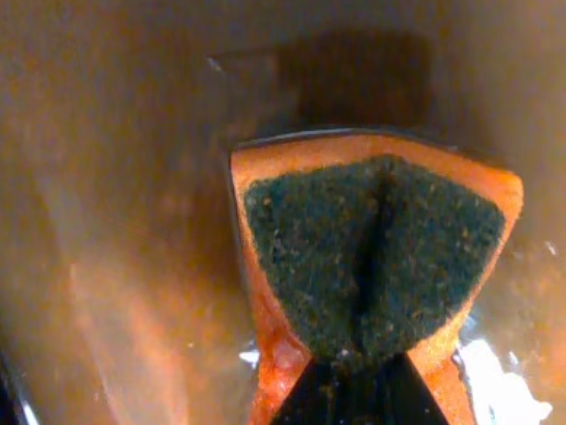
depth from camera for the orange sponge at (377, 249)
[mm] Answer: 79
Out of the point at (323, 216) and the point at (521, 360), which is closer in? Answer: point at (323, 216)
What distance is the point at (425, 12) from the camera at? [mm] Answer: 92
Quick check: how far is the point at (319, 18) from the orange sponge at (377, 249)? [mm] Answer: 49
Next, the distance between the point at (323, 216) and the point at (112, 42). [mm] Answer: 58
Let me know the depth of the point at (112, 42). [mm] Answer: 101
